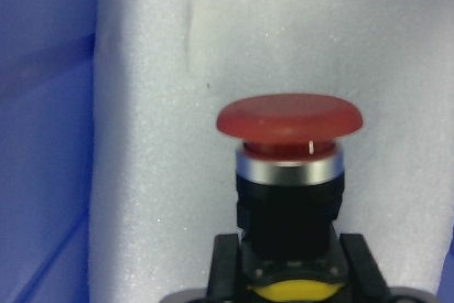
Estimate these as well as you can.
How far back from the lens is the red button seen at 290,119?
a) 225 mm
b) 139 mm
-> b)
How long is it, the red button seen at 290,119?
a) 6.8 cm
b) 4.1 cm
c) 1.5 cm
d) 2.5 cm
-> b)
